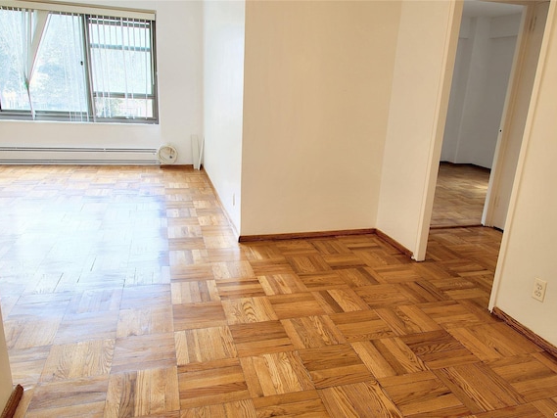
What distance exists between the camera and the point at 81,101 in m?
5.76

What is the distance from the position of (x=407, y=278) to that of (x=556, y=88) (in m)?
1.41

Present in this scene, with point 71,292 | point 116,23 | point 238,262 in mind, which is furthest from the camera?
point 116,23

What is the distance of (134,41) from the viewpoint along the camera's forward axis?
572 centimetres

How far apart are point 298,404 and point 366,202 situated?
7.33 ft

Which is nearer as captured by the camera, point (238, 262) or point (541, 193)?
point (541, 193)

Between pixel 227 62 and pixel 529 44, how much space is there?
8.66 ft

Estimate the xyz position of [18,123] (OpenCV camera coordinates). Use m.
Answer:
(-3.57, -1.17, 5.55)

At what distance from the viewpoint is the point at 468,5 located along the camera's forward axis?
5.66m

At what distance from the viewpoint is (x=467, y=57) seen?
23.9 feet

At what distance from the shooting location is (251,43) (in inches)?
115

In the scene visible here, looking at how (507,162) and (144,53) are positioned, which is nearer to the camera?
(507,162)

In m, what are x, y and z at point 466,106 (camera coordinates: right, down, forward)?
(3.43, -1.88, 7.45)

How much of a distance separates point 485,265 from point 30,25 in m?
5.98

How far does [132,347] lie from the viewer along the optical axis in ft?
6.25

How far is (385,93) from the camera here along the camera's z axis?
3324mm

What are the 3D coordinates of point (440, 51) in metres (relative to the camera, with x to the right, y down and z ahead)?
(1.08, -1.05, 2.72)

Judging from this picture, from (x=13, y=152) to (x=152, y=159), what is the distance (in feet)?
6.07

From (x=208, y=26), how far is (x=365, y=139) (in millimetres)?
2811

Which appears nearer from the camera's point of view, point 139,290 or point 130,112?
point 139,290

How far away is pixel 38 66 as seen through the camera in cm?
548

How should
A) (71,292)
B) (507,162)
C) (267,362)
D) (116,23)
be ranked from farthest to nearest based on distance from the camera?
1. (116,23)
2. (507,162)
3. (71,292)
4. (267,362)

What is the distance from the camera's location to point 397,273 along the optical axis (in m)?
2.85
